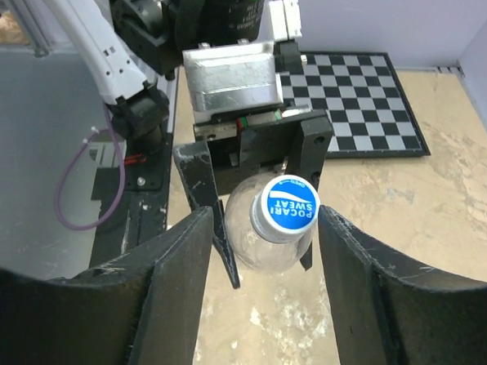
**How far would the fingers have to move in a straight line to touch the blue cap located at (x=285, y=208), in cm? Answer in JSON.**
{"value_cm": 1}

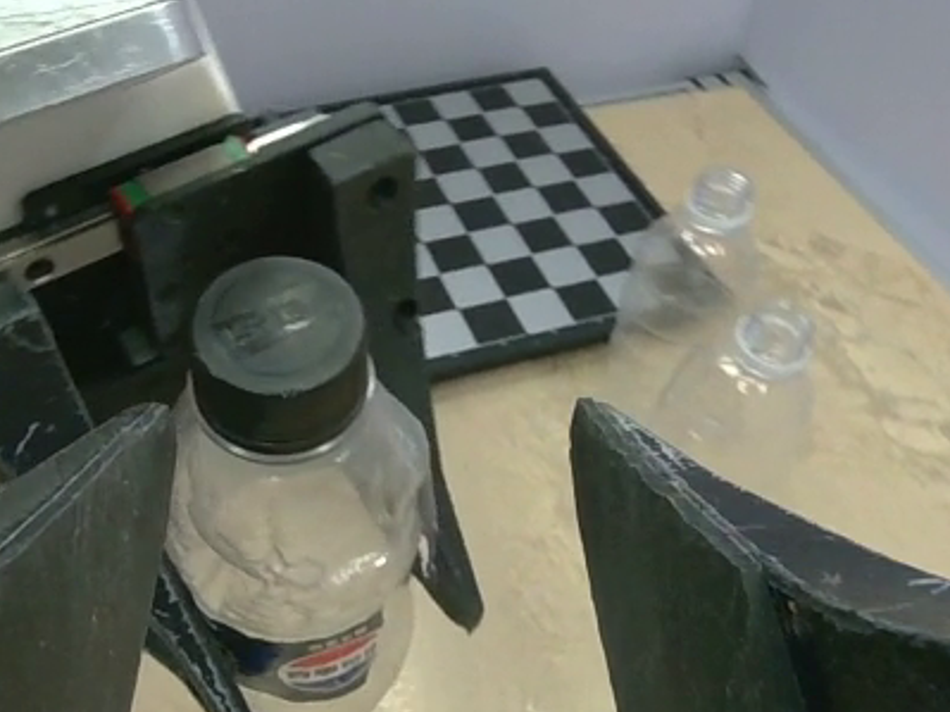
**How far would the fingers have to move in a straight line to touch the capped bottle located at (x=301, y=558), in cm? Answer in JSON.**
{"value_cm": 5}

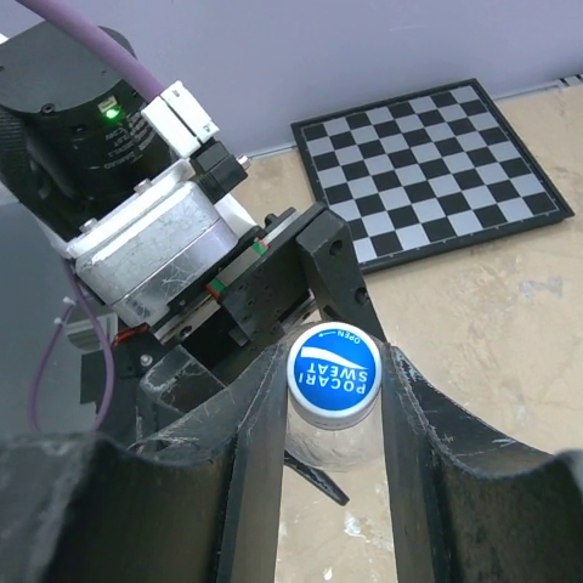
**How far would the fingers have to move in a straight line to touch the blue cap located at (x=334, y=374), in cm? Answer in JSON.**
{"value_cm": 1}

